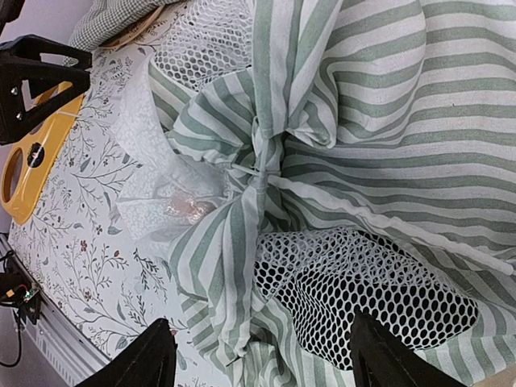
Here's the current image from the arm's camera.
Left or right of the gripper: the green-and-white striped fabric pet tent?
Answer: Right.
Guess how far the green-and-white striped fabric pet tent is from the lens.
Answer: About 15.9 centimetres.
